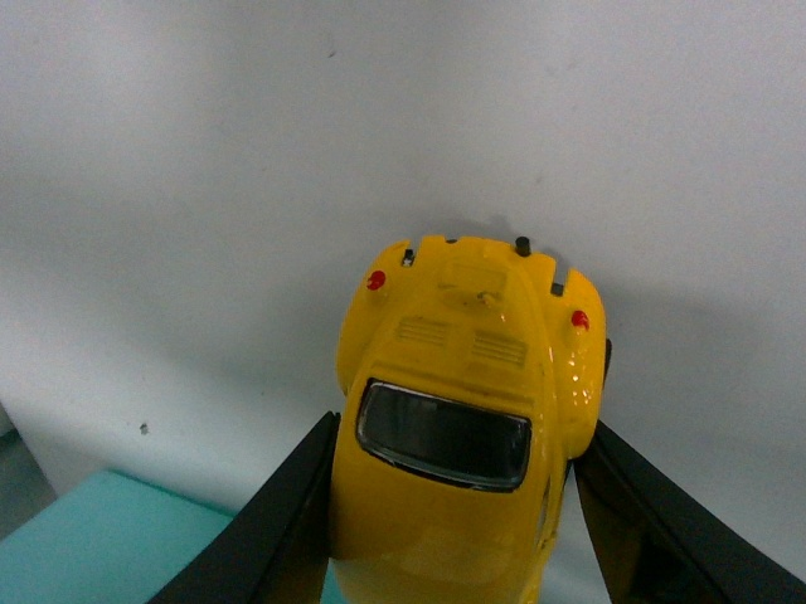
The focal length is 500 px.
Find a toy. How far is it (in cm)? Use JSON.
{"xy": [471, 357], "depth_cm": 7.5}
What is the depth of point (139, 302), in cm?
14.8
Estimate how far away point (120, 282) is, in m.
0.15
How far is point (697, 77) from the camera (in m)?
0.07
